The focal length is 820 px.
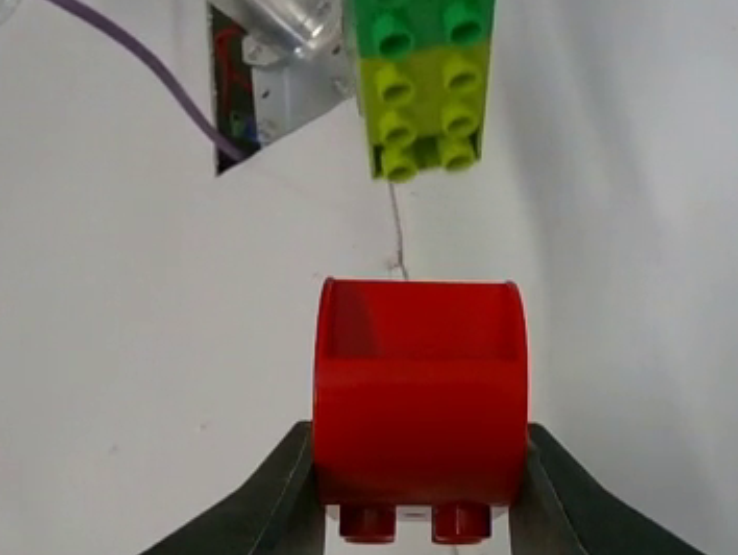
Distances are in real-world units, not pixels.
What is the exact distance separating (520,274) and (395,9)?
25.3cm

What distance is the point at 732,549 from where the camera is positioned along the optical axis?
0.308 m

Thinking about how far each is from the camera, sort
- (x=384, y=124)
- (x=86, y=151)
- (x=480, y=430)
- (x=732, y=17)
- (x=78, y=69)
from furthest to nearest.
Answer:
1. (x=78, y=69)
2. (x=86, y=151)
3. (x=732, y=17)
4. (x=384, y=124)
5. (x=480, y=430)

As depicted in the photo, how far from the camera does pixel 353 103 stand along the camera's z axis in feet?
1.699

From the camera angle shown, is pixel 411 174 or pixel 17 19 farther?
pixel 17 19

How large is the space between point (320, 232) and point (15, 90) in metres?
0.445

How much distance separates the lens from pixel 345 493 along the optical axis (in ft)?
0.408

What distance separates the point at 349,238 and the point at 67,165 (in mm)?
323

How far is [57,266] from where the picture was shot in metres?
0.652

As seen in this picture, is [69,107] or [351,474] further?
[69,107]

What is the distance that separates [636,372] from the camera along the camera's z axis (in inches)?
14.01

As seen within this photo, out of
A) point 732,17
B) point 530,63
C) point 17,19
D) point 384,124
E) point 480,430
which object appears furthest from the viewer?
point 17,19

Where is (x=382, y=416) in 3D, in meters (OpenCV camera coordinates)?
(0.002, 0.020, 0.120)

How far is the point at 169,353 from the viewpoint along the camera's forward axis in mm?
540

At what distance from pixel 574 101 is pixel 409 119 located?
0.823 feet

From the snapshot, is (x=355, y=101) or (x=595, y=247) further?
(x=355, y=101)

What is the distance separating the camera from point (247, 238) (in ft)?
1.746

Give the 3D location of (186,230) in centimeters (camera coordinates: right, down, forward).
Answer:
(-12.3, -3.1, 57.3)

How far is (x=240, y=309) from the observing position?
1.685ft

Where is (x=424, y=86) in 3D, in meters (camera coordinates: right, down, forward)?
(0.013, -0.044, 0.193)

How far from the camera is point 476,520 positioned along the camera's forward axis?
12.7 cm

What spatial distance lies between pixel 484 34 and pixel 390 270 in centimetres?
27.8

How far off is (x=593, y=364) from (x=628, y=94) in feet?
0.456
